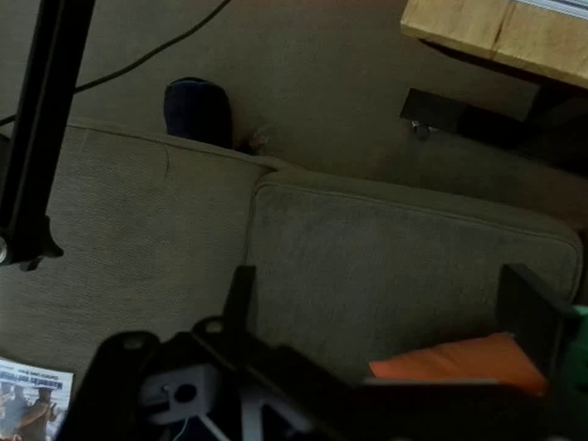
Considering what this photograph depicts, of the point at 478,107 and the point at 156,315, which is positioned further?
the point at 478,107

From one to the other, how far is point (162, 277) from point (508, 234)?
0.56 metres

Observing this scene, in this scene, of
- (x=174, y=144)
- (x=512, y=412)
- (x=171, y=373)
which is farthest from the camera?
(x=174, y=144)

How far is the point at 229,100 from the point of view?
1274 mm

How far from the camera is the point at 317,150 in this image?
1226 mm

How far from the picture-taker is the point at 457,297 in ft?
2.49

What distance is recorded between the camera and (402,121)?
1.17m

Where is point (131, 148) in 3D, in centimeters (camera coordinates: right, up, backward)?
(-23.8, 10.5, -65.9)

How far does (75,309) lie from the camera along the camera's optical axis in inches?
24.82

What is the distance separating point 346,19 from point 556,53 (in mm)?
833

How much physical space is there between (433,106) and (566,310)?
107.7 cm

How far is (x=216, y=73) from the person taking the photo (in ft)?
4.20

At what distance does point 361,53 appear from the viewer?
1.19 metres

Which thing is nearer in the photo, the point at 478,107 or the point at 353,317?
the point at 353,317

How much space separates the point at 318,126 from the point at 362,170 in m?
0.17

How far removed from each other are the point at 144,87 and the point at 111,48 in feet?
0.54

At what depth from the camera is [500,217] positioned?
769 millimetres

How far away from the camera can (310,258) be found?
2.632 ft

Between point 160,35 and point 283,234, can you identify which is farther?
point 160,35

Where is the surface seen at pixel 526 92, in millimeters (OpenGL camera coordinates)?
(563, 311, -1089)

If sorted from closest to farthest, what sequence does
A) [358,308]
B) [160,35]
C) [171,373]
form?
[171,373] → [358,308] → [160,35]

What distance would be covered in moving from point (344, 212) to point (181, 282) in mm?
299

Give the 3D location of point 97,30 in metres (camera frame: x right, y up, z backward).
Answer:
(-0.592, 0.574, -1.361)
